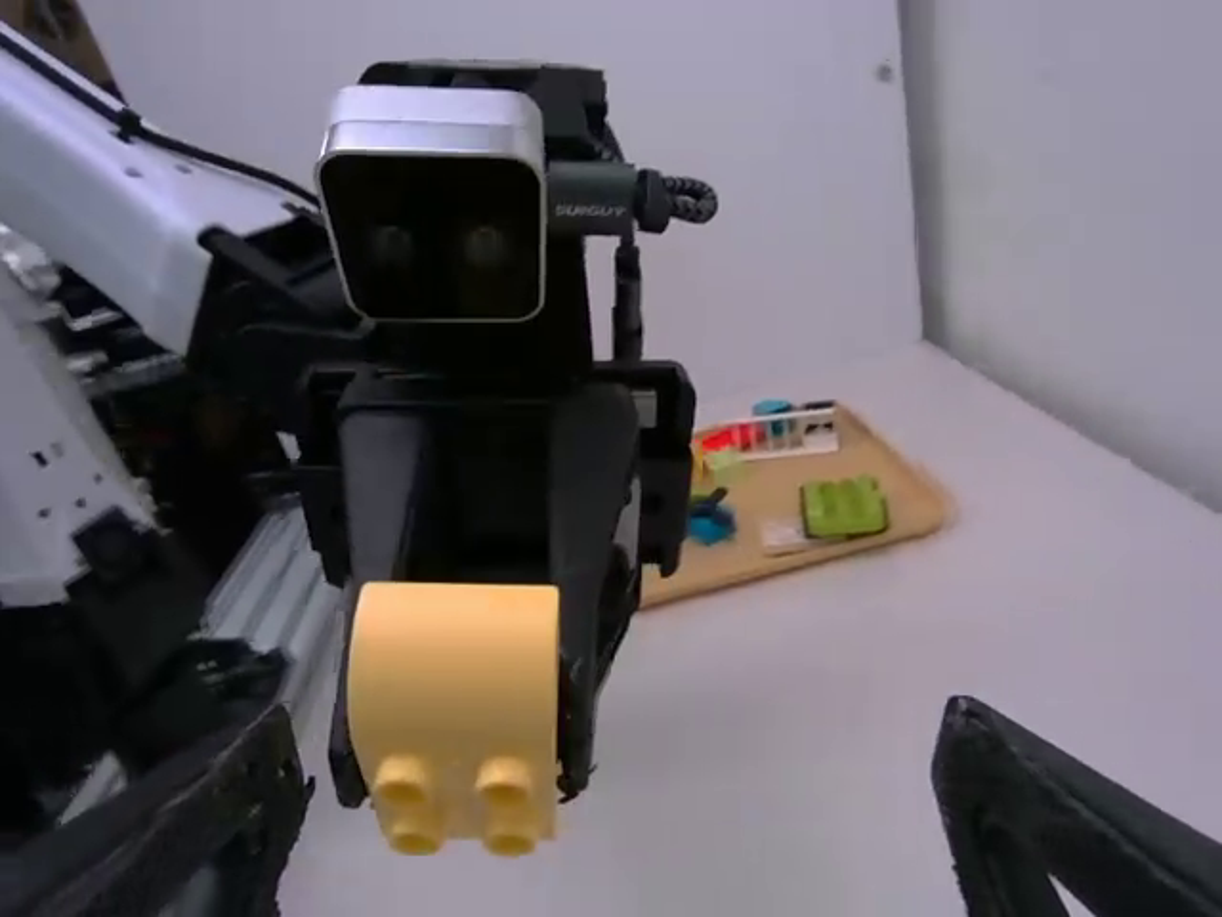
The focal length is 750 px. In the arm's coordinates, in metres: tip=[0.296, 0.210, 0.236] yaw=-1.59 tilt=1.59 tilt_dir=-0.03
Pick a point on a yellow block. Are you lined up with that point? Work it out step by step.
Yellow block: pixel (453, 688)
Spot straight below the gripper: below the picture
Offset right in the picture: about -0.026 m
Offset up in the picture: about 0.017 m
Picture right, in the arm's axes = (cos(yaw), sin(yaw)) = (cos(-1.59), sin(-1.59)) = (-0.019, -1.000)
Picture up, in the arm's axes = (-sin(yaw), cos(yaw)) = (1.000, -0.019)
Move = offset right * picture right + offset up * picture up = -0.026 * (-0.019, -1.000) + 0.017 * (1.000, -0.019) = (0.017, 0.026) m
New position = tip + move = (0.296, 0.210) + (0.017, 0.026) = (0.313, 0.236) m
Distance to move = sqrt(0.017^2 + 0.026^2) = 0.031 m
Lined up (within 0.02 m)? 0.031 >= 0.02, so no
